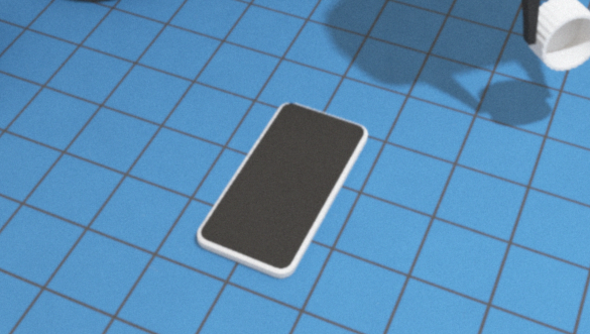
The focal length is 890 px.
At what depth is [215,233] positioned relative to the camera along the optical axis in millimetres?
575

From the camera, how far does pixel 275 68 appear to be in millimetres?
691

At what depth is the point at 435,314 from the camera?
0.549m

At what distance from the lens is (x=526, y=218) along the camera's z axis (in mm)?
599

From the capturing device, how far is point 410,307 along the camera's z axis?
552 millimetres

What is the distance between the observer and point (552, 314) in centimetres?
55.1

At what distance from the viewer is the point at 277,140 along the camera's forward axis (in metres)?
0.630

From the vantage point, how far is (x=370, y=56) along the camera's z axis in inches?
27.66

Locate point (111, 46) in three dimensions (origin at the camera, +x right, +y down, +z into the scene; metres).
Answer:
(-0.147, -0.096, 0.704)

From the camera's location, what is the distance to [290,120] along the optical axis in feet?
2.109
